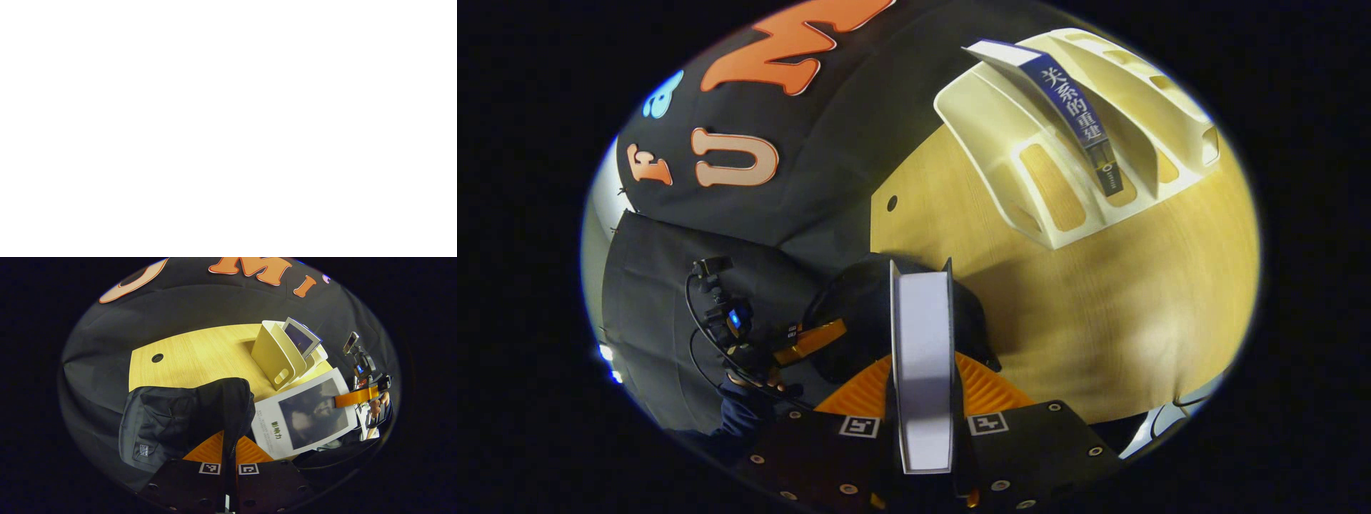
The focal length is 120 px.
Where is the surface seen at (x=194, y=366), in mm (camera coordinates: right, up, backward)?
(-127, 92, -414)

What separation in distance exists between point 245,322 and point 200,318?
0.281m

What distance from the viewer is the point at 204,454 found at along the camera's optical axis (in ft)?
0.286

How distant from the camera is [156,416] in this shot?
0.265m

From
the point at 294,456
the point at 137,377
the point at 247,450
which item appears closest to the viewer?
the point at 247,450

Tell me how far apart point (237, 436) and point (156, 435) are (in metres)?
0.259

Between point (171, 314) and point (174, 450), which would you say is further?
point (171, 314)

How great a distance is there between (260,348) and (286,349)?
0.341 ft

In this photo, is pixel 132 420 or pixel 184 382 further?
pixel 184 382

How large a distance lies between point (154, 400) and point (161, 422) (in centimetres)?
6.7

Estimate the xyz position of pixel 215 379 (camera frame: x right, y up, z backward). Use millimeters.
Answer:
(-43, 37, -401)

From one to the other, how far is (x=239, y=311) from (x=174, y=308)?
321mm

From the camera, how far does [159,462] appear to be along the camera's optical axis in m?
0.198

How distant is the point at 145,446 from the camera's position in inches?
8.19

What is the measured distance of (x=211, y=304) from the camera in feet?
1.189

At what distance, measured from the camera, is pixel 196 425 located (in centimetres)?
27.0

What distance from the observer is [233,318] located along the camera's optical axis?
502 millimetres

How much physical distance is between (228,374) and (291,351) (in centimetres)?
25.9

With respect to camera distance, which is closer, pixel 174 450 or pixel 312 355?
pixel 174 450

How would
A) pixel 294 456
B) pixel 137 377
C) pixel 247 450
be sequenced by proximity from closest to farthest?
pixel 247 450 < pixel 294 456 < pixel 137 377

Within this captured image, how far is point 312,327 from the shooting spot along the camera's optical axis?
25.07 inches

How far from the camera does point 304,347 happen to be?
326 mm

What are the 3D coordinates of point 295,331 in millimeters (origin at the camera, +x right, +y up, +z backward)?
(254, 244, -326)
